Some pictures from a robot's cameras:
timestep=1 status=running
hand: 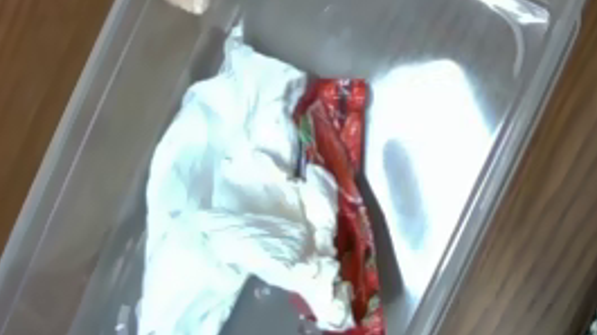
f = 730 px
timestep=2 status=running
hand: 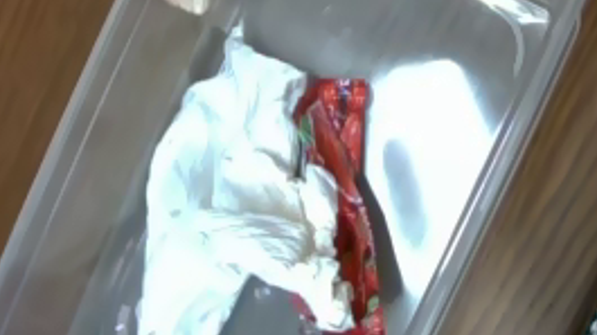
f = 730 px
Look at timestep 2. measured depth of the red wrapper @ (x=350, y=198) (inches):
14.7
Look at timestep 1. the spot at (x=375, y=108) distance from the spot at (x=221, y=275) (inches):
4.8
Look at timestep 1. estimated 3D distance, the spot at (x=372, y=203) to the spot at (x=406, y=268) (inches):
1.6
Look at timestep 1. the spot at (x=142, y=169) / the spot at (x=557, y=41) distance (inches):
9.7
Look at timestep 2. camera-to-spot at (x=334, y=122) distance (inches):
15.3
